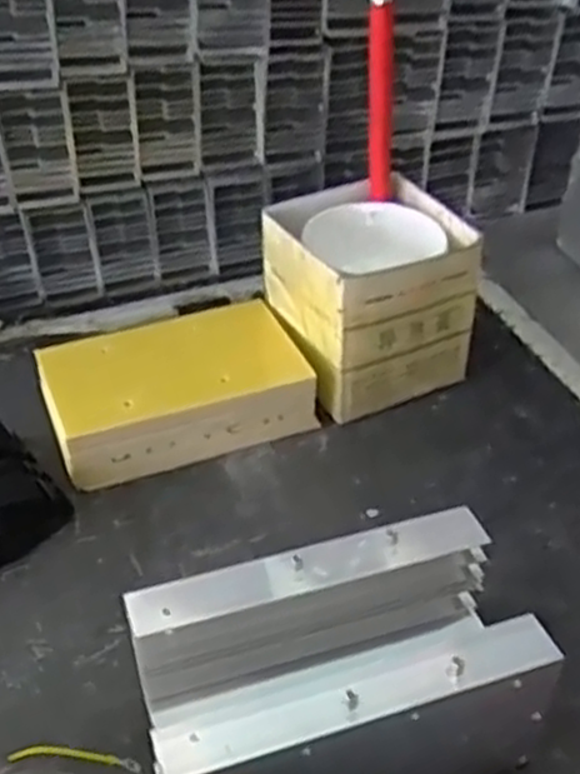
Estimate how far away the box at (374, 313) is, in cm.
65.1
